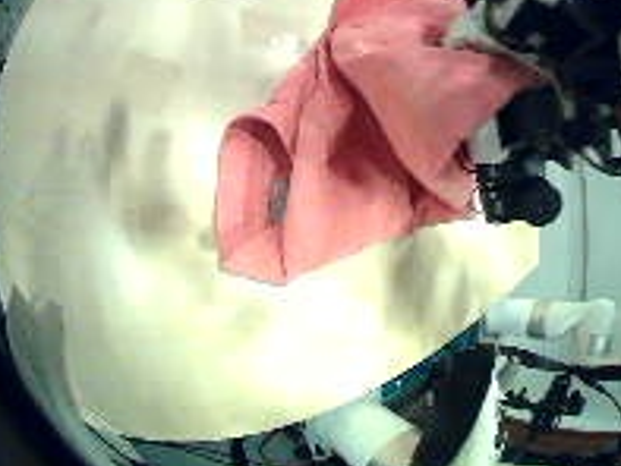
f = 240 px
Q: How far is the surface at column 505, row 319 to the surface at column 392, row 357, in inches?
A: 14.1 in
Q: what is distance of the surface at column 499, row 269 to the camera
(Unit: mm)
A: 452 mm
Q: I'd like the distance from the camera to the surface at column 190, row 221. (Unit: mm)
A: 204 mm
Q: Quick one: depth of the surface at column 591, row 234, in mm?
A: 639 mm
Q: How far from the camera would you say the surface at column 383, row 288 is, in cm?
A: 30.0 cm
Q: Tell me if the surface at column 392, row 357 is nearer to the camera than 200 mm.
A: no
